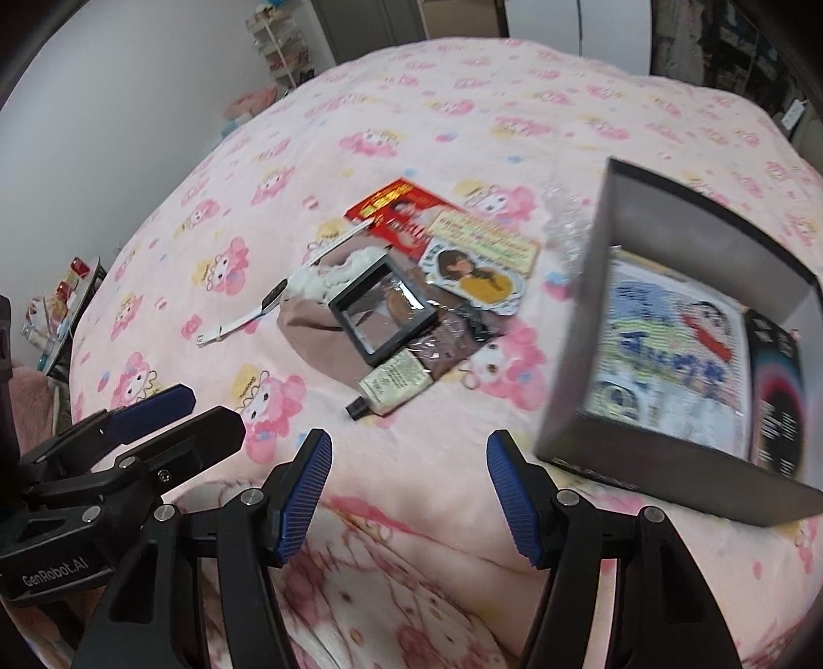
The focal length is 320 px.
Judging by the image, how wide do you think the cream tube at 401,377 is?
a) 1.7 cm
b) 3.3 cm
c) 13.4 cm
d) 6.7 cm
Answer:
b) 3.3 cm
How long is the cream tube at 401,377 from one end to the other?
a) 12.5 cm
b) 6.7 cm
Answer:
b) 6.7 cm
Which one's nearer, the red packet at 404,210 or the cream tube at 401,377?
a) the red packet
b) the cream tube
Answer:
b) the cream tube
